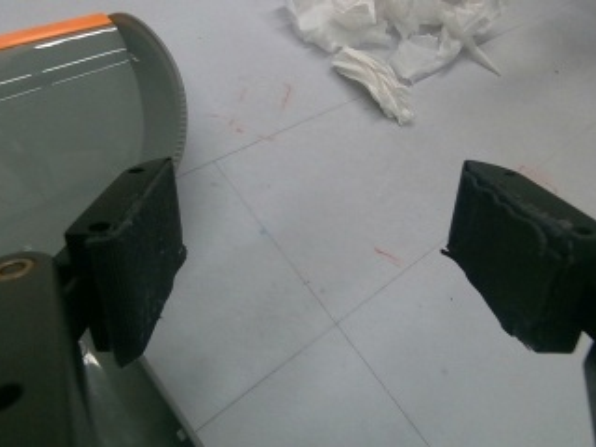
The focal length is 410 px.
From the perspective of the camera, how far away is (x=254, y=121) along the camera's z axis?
0.205 metres

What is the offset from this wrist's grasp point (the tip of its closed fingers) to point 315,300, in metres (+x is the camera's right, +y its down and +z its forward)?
(0.004, 0.036, 0.057)

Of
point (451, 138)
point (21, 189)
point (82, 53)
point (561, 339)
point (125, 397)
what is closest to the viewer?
point (561, 339)

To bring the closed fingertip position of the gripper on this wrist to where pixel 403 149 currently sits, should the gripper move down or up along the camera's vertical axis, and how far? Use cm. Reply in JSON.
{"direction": "up", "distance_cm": 3.5}

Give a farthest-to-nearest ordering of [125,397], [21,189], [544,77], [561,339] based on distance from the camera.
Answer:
1. [544,77]
2. [21,189]
3. [125,397]
4. [561,339]

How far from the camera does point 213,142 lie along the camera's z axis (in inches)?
7.60

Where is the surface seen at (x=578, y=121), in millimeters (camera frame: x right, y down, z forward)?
(182, -66, 263)

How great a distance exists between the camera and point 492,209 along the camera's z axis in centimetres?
9.2

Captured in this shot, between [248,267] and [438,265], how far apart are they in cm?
8.7

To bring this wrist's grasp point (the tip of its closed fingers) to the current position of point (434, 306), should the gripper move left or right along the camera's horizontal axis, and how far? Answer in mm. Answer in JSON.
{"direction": "right", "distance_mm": 56}

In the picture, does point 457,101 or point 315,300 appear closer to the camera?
point 315,300

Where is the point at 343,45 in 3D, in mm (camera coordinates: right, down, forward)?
(28, -108, 245)

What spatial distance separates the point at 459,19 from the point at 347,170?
141 millimetres

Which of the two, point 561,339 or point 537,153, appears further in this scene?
point 537,153

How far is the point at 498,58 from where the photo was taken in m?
0.280

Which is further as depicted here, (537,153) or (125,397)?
(537,153)

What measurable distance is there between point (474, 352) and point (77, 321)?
15.3cm

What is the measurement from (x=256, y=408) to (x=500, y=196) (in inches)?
4.16

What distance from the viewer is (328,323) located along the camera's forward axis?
162mm

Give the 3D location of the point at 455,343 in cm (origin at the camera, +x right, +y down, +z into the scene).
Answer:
(6.6, 5.0, 16.9)

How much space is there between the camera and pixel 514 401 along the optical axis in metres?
0.162

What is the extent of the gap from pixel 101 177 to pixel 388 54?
0.603 ft

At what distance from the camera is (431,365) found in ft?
0.533

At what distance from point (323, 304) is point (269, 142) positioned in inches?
3.34

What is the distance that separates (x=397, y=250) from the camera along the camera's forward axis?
0.186m

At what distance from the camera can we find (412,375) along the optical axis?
0.159m

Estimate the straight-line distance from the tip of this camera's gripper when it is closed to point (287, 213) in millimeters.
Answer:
75
